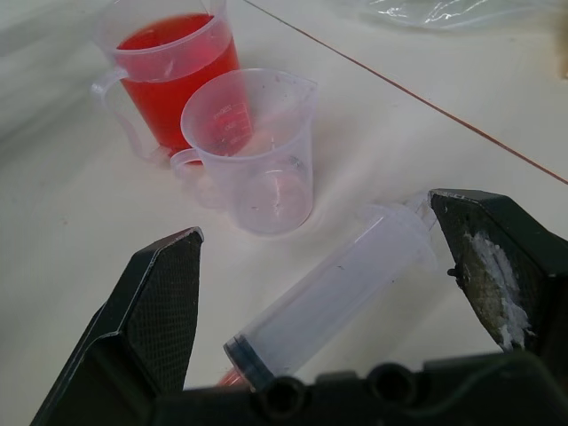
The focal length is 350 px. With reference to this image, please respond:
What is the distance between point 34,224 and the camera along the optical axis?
0.879 ft

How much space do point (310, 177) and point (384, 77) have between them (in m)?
0.164

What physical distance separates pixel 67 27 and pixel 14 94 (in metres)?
0.136

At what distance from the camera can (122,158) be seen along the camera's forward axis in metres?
0.298

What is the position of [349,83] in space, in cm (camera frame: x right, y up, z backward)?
(6.6, 12.2, -32.8)

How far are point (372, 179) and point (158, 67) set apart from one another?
0.544 feet

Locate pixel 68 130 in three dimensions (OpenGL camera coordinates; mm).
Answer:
(-199, 78, -327)

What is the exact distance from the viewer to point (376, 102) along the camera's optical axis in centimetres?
31.0

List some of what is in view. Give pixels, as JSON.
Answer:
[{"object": "syringe", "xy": [328, 297]}]

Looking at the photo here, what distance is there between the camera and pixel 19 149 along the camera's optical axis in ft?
1.039

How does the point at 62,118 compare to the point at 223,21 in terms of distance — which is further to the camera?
the point at 62,118

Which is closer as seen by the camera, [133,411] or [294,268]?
[133,411]

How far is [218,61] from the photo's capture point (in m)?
0.238

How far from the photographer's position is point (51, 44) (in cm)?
41.8

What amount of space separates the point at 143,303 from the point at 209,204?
19.7cm

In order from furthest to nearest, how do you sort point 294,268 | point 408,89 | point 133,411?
point 408,89
point 294,268
point 133,411

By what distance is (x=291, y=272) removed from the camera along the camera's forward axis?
0.221 metres

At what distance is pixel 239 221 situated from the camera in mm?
242
